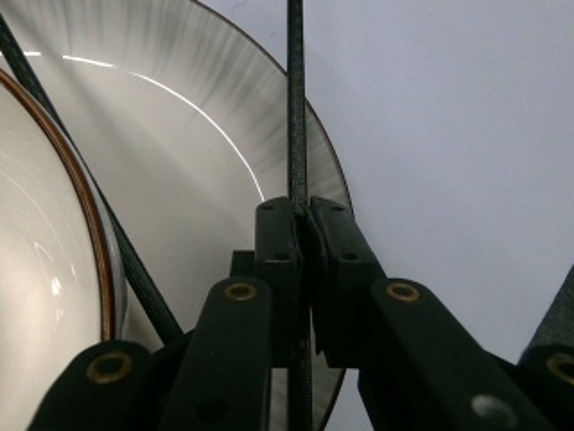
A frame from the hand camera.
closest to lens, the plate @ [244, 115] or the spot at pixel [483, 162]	the plate @ [244, 115]
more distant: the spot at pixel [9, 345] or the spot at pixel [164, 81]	the spot at pixel [164, 81]
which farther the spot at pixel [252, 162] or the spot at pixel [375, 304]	the spot at pixel [252, 162]
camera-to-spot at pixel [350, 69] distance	0.165 m
